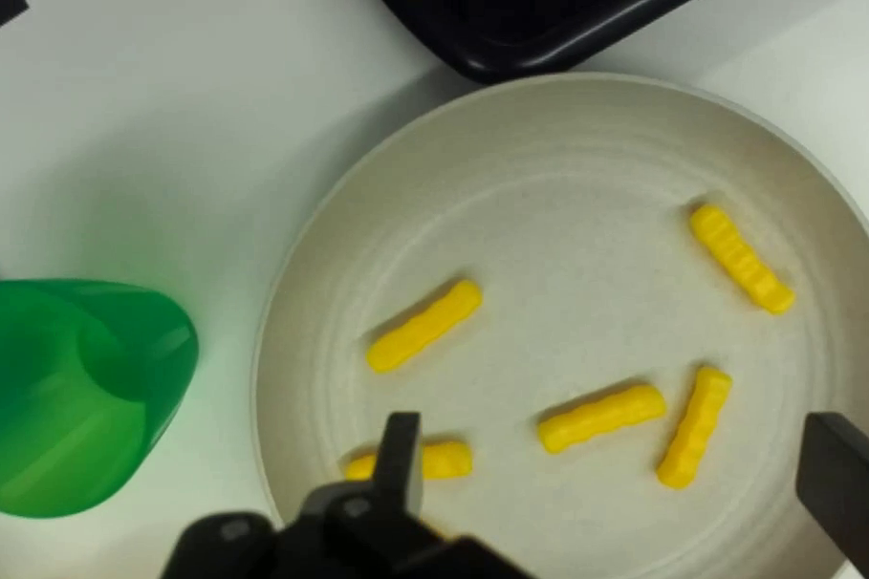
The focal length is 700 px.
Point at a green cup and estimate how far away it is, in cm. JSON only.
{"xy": [39, 402], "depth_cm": 27.4}
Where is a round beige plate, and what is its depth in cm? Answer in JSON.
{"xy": [582, 240], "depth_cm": 28.3}
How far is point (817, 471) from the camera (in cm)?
15.0
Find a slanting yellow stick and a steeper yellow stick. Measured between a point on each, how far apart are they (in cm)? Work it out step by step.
Slanting yellow stick: at (601, 418), depth ≈ 29.2 cm
Steeper yellow stick: at (694, 428), depth ≈ 29.3 cm
Gap in the image plane ≈ 3.9 cm
Depth gap = 29.3 − 29.2 = 0.1 cm
Total distance = √(gap in the image plane² + depth gap²) = √(3.9² + 0.1²) = 3.9 cm
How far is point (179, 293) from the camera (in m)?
0.295
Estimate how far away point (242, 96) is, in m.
0.277
